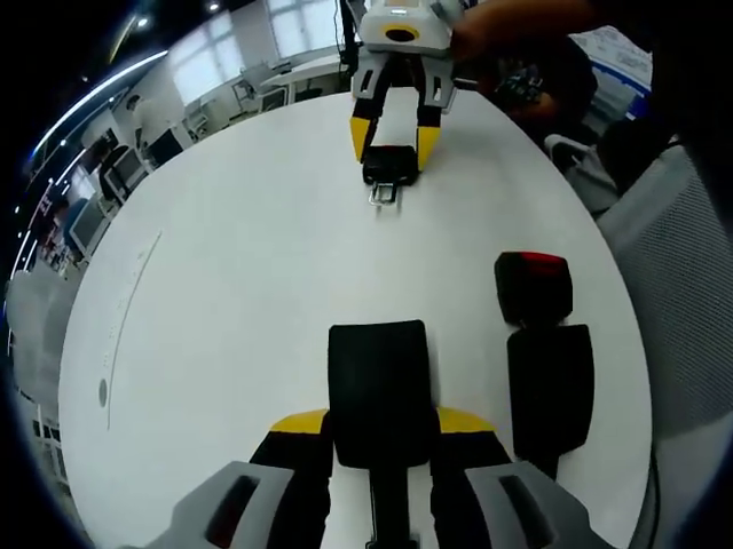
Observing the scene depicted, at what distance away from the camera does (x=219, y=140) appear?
0.40 m

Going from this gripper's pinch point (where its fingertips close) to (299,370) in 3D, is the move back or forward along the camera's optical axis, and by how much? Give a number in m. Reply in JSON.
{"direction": "forward", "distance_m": 0.027}

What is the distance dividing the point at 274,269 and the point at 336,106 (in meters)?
0.38

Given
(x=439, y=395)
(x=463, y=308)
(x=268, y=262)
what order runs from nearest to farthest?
(x=439, y=395) < (x=463, y=308) < (x=268, y=262)

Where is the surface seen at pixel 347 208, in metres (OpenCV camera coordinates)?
(-0.026, -0.073, 0.206)

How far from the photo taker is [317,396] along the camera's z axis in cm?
13.4

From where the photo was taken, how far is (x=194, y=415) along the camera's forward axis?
12.9cm

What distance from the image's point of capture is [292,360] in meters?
0.15

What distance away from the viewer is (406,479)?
3.72 inches

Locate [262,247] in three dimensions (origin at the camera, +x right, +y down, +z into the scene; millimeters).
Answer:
(-101, -39, 196)

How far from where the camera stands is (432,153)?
240mm

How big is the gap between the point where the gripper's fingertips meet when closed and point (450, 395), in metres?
0.04

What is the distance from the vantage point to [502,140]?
0.26 m

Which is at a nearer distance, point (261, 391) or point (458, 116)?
point (261, 391)

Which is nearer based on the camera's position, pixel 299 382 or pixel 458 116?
pixel 299 382

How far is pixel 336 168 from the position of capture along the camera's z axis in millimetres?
240

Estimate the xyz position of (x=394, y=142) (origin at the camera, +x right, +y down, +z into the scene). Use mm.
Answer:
(21, -184, 259)

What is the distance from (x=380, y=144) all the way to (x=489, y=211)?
160 millimetres

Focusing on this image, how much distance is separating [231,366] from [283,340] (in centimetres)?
4.7

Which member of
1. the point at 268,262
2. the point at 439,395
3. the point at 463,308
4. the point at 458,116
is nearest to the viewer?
the point at 439,395

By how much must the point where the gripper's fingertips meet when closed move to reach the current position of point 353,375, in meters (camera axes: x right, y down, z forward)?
(-0.014, -0.020, -0.010)

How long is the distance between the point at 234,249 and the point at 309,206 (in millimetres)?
84

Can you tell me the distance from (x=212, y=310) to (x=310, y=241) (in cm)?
10.4

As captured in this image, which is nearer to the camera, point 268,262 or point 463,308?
point 463,308

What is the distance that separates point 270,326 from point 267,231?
9.6 centimetres

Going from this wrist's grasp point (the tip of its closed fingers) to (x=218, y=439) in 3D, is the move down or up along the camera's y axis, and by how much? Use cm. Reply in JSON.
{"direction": "down", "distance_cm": 4.7}

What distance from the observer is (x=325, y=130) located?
30.0 cm
